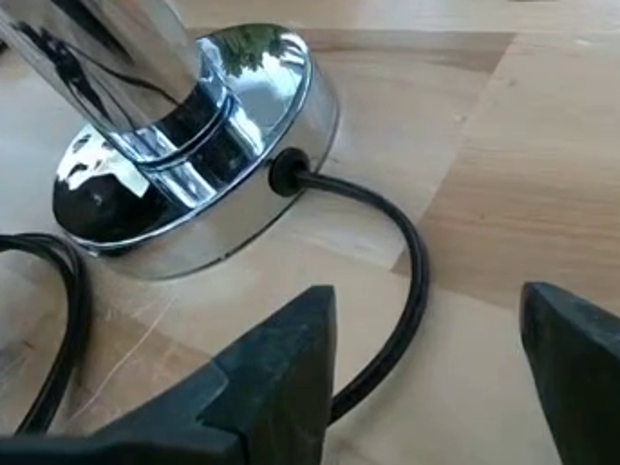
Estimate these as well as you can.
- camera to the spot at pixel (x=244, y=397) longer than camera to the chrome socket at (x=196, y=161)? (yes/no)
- No
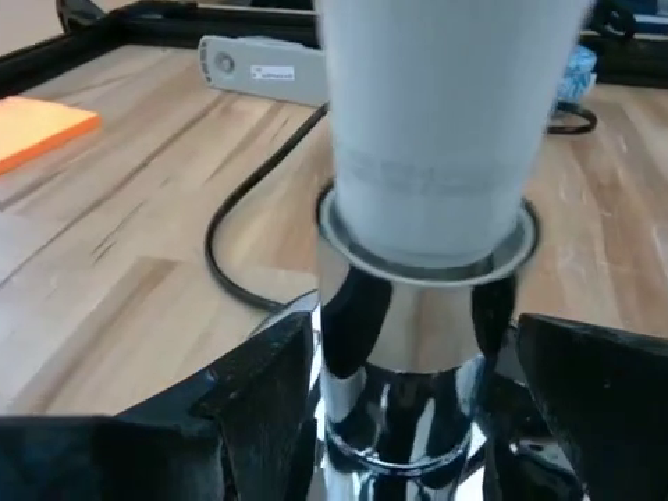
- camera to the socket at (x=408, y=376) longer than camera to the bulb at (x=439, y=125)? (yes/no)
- Yes
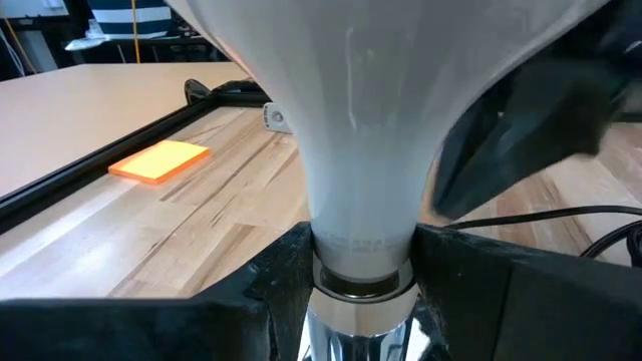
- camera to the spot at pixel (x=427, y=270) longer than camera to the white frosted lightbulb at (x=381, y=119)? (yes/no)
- Yes
